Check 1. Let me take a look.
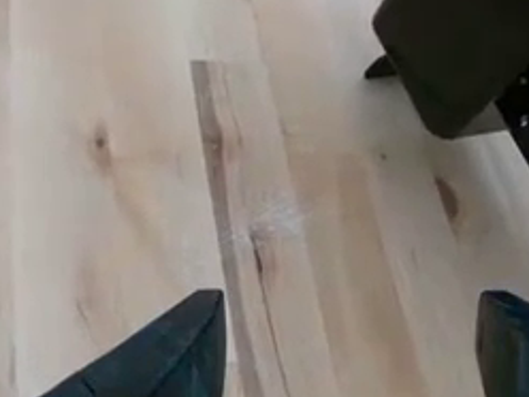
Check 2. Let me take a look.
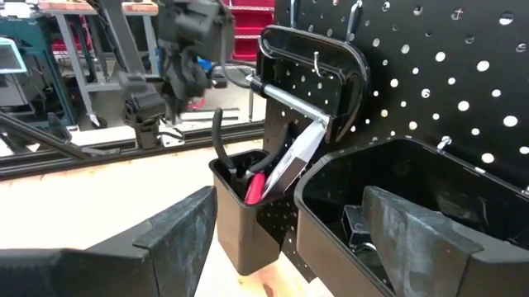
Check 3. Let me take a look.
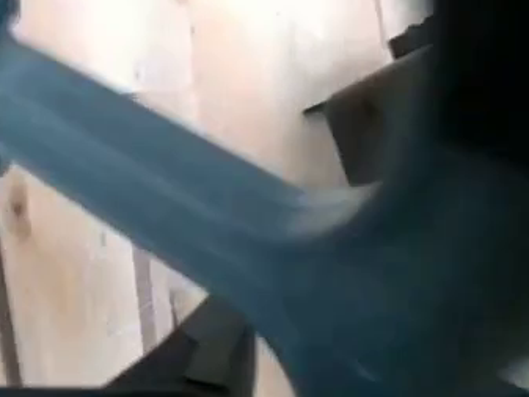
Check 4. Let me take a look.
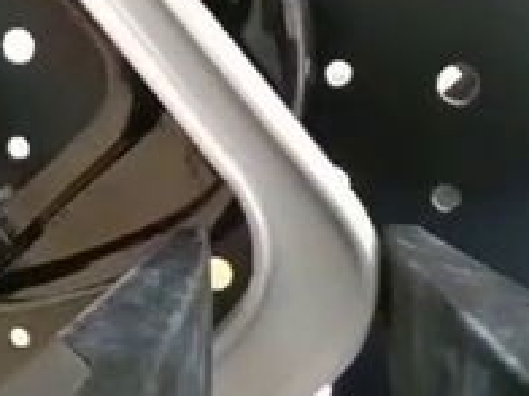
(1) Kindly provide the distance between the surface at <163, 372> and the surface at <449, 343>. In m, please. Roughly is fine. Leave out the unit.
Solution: 0.03
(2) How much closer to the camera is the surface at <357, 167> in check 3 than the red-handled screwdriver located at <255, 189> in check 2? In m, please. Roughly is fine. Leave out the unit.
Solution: 0.08
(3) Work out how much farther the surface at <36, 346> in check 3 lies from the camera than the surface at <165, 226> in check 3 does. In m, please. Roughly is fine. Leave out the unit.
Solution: 0.16
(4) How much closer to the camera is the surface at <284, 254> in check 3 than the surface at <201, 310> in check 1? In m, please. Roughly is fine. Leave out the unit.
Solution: 0.03
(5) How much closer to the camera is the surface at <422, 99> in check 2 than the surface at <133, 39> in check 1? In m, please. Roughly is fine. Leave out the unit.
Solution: 0.18
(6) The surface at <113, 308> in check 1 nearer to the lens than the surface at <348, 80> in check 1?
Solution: yes
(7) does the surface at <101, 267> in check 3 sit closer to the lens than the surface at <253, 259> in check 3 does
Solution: no
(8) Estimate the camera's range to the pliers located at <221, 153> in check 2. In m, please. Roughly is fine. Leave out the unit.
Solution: 0.33
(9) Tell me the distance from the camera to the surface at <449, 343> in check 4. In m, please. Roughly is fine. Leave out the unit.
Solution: 0.08
